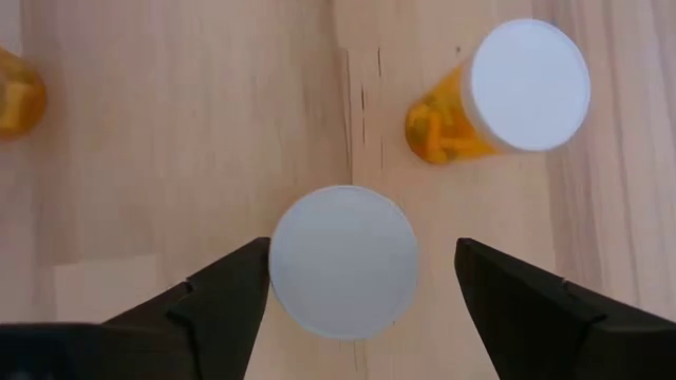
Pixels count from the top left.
> Tell me the width of the white cap @ x=343, y=247 in the real world. Round it.
4 cm
> Tell me the distance from the viewpoint to the white cap @ x=343, y=247. Round it.
10 cm
